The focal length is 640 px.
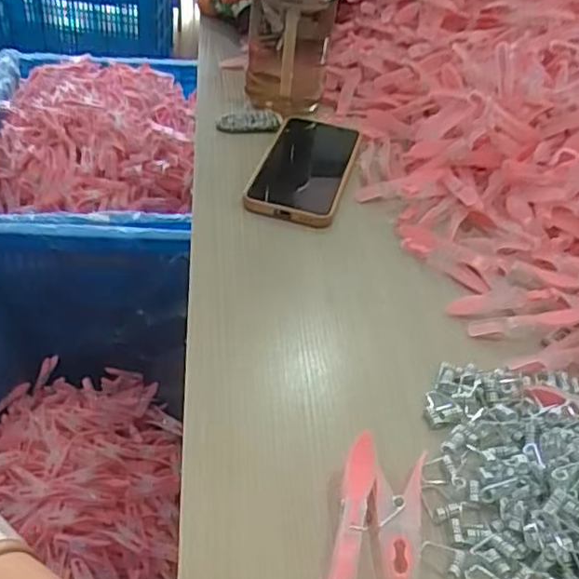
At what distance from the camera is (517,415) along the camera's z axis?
15.07 inches

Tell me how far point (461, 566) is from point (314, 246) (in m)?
0.304

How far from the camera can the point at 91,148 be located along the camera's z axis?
1181 millimetres

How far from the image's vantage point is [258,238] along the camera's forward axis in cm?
55.1

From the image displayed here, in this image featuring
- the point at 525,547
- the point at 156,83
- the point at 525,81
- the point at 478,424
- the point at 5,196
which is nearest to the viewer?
the point at 525,547

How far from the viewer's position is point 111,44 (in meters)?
2.520

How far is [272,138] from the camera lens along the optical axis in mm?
635

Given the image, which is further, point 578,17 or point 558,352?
point 578,17

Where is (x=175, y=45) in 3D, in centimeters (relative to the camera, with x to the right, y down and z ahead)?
(-43.9, -90.8, 254.0)

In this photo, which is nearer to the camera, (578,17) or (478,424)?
(478,424)

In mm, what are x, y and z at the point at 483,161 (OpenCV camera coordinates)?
(170, -109, 592)

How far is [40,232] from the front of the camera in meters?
1.027

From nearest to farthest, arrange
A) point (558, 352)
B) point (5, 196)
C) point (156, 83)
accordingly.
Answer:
point (558, 352), point (5, 196), point (156, 83)

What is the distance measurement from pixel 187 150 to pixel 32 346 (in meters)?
0.473

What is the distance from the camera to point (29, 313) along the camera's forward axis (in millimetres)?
1079

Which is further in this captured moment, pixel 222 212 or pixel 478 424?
pixel 222 212

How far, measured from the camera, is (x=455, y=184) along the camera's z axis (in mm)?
557

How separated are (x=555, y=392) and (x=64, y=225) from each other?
83.6 centimetres

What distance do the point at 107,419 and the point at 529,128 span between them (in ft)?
2.444

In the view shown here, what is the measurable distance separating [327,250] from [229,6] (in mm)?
388

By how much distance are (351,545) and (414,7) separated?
62.0 cm

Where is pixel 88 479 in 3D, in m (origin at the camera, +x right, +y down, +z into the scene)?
(-0.299, 0.284, 0.913)

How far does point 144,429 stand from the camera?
3.360ft
